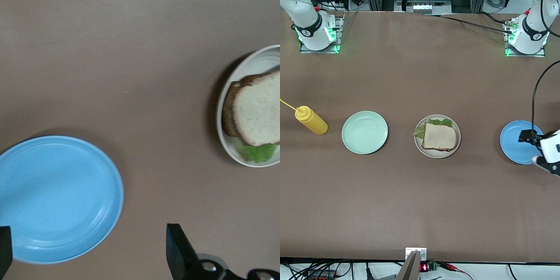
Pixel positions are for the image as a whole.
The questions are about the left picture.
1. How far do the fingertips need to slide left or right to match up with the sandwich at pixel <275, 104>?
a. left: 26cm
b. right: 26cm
b
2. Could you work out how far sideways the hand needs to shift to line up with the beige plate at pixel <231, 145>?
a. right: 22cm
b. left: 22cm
a
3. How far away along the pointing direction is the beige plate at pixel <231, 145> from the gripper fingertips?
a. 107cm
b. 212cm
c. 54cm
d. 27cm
d
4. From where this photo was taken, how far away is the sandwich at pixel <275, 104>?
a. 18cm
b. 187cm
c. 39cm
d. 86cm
c
